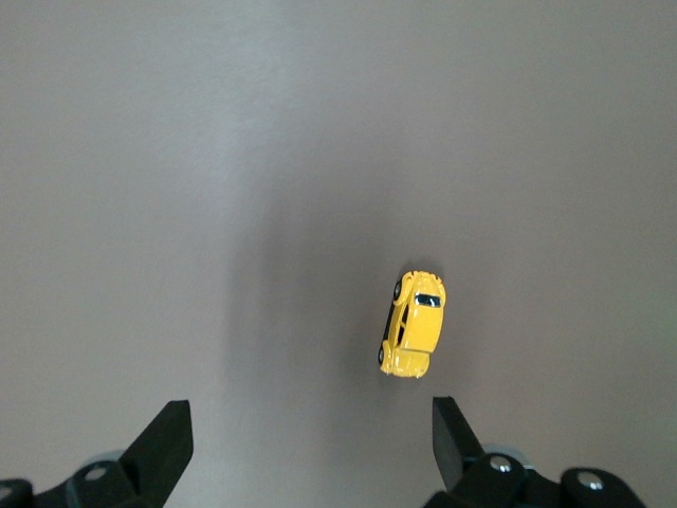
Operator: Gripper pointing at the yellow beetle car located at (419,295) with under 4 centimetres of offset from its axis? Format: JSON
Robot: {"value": false}
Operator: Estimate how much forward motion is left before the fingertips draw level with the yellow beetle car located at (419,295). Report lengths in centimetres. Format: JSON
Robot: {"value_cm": 21.2}
